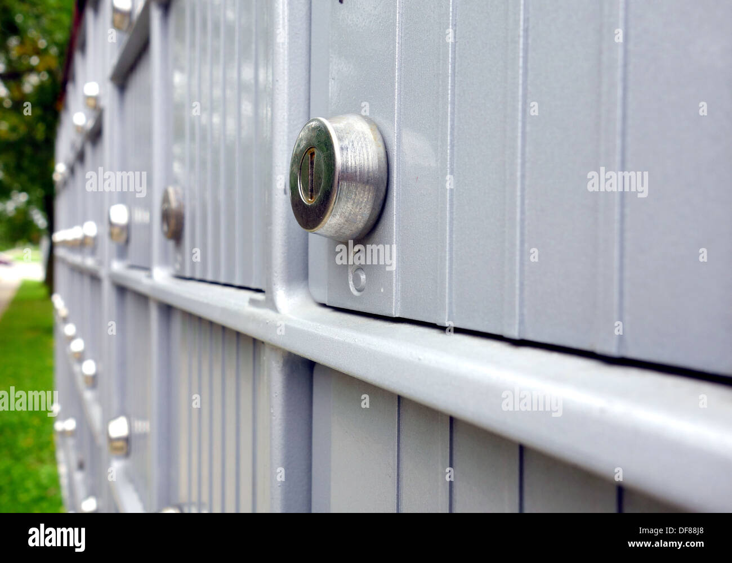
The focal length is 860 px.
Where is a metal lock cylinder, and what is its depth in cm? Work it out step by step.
Location: (338, 177)
Edge pixels: (334, 238), (343, 116)
Size in the image = √((343 - 334)² + (238 - 116)²) = 122 px
Real size ≈ 2.0 cm
Depth = focal length · real size / size in the image = 860 · 2.0 / 122 = 14.1 cm
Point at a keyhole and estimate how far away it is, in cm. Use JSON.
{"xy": [310, 175], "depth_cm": 14.4}
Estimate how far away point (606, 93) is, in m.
0.104
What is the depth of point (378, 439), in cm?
14.8
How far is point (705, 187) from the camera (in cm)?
9.6
